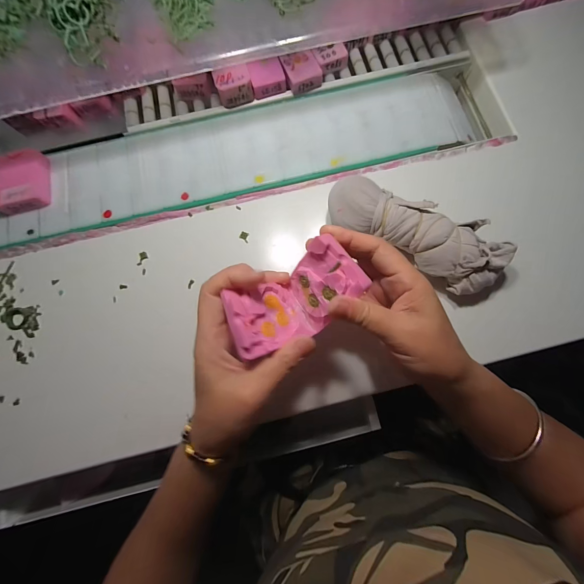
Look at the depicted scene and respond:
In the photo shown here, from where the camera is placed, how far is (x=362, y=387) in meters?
0.310

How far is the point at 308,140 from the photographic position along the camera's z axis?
1.152 feet

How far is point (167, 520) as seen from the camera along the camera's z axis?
0.839ft

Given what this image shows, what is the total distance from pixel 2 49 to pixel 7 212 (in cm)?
17.5

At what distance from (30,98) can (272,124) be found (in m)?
0.249

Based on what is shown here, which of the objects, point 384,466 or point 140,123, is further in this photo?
point 140,123

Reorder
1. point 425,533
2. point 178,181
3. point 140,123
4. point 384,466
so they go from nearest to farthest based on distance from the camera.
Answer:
point 425,533 < point 384,466 < point 178,181 < point 140,123

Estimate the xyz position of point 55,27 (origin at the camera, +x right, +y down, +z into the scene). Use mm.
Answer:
(-236, -266, 284)

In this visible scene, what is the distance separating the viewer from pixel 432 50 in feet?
1.250

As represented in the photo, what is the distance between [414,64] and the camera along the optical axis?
0.375 m

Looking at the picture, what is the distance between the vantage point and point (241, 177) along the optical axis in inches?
14.16

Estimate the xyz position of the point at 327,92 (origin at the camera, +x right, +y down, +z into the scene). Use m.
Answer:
(0.048, -0.268, 0.365)

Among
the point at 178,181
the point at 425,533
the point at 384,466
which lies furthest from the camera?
the point at 178,181

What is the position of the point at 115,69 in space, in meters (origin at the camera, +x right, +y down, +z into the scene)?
(-0.177, -0.226, 0.285)

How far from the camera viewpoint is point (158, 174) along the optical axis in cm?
36.2

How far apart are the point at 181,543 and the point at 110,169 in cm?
40.9

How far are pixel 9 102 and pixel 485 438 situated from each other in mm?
557

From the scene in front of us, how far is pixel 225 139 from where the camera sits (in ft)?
1.199

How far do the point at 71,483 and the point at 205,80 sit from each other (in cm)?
54.4

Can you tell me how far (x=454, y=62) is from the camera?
0.369 m

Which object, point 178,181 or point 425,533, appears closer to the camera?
point 425,533

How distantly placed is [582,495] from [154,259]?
46.7 cm

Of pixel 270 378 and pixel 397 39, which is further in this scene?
pixel 397 39
